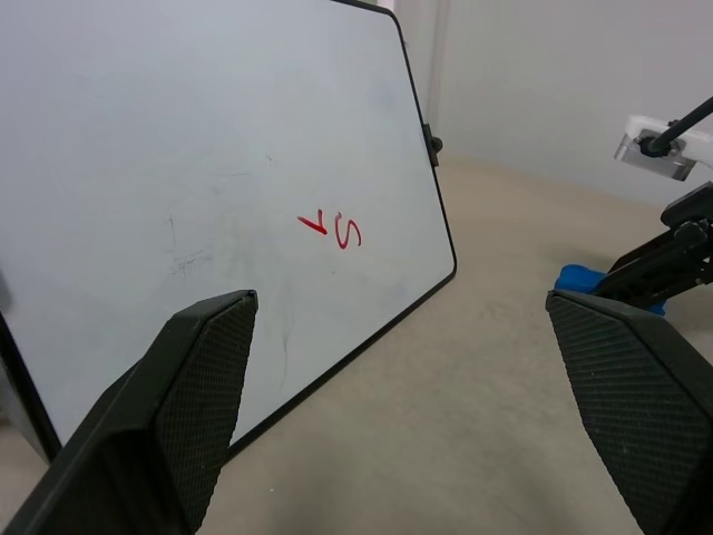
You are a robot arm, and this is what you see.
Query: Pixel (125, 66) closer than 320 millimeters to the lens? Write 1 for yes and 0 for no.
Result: 1
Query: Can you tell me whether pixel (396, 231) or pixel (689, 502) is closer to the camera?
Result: Pixel (689, 502)
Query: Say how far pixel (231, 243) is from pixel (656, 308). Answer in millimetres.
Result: Roughly 272 millimeters
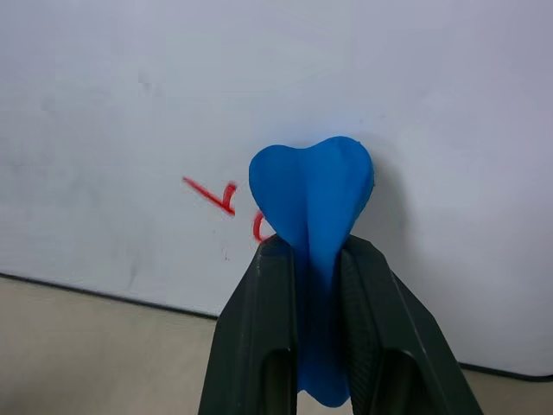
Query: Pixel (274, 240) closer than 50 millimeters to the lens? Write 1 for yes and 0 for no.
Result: 0
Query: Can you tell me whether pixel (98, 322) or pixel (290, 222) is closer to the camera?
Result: Pixel (290, 222)
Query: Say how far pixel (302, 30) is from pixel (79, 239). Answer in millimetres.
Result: Roughly 127 millimeters
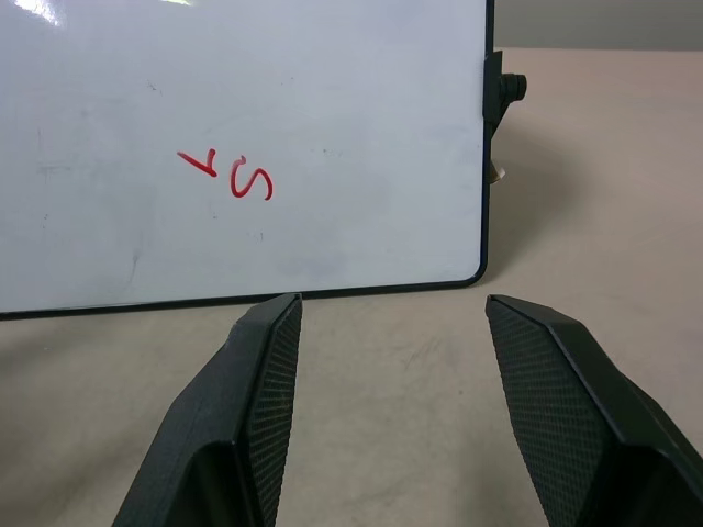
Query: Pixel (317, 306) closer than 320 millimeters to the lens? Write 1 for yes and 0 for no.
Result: 1
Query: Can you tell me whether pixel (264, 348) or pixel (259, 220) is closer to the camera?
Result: Pixel (264, 348)
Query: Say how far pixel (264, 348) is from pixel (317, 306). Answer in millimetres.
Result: Roughly 171 millimeters
